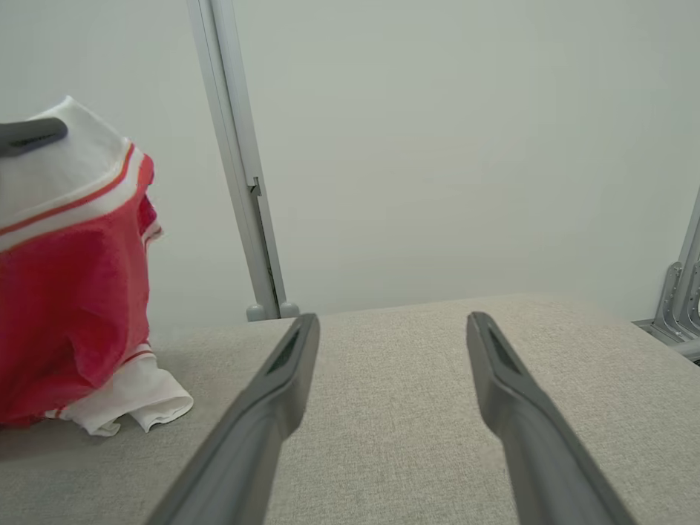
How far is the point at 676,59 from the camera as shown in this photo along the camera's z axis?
677mm

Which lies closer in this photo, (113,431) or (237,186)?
(113,431)

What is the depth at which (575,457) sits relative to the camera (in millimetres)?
57

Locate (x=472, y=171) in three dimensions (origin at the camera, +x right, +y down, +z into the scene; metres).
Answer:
(0.250, -0.186, 0.744)

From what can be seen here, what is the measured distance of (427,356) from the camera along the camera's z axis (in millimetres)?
357

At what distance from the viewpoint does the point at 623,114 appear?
712mm

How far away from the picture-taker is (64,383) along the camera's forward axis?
286 millimetres

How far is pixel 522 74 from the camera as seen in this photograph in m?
0.686

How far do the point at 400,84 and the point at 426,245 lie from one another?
1.037 ft

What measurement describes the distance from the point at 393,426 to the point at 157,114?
692 mm

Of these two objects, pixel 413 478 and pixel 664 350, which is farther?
pixel 664 350

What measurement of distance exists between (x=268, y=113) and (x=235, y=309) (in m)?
0.413

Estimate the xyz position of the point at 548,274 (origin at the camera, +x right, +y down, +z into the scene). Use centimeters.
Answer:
(46.9, 2.8, 82.8)

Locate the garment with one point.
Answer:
(67, 291)

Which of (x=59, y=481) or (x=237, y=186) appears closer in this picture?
(x=59, y=481)

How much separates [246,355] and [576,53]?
0.782 meters

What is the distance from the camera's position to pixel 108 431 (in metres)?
0.294

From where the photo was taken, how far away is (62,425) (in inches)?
12.12
